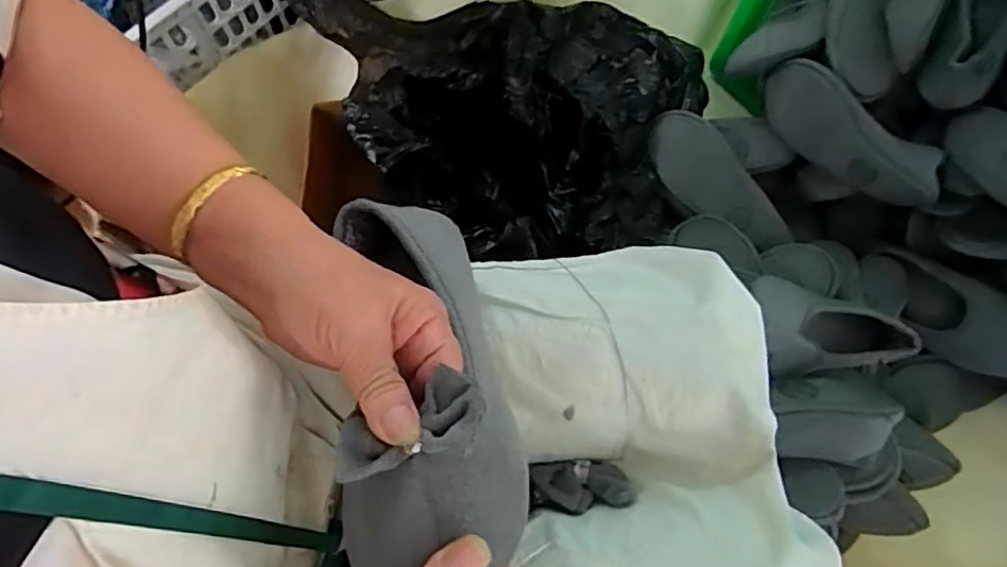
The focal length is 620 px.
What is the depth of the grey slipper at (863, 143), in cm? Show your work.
Edges: (767, 79), (936, 201)
Physical span parallel to the image plane ≈ 25.7 cm
Span in pixels = √((936 − 767)² + (201 − 79)²) = 208 px
Depth = focal length × physical span ÷ span in pixels = 620 × 25.7 ÷ 208 = 76.6 cm
